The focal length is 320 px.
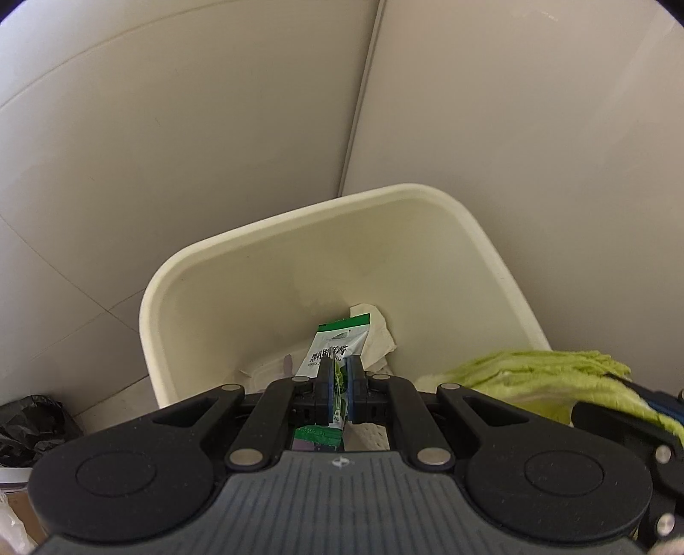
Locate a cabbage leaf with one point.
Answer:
[534,371]

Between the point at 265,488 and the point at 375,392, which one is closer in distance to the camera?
the point at 265,488

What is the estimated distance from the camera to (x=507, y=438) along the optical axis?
6.6 cm

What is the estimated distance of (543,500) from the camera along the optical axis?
0.143 ft

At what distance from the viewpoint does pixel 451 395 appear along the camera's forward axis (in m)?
0.090

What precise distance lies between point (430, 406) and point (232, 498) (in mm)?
66

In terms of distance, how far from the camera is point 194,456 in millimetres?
62

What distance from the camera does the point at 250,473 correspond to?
0.195 feet

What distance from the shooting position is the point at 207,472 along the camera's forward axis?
0.187 ft

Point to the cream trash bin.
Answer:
(273, 255)

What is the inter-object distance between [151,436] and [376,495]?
5.8 centimetres

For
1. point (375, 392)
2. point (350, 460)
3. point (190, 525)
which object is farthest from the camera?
point (375, 392)

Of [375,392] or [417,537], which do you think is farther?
[375,392]

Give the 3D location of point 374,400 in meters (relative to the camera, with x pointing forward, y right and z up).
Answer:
(0.101, 0.011, -0.037)

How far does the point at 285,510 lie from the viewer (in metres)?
0.050

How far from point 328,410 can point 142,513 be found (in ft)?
0.216

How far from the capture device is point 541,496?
0.147 ft

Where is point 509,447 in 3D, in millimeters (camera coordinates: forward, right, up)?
(62, 41, -38)

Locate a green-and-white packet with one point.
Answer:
[331, 348]
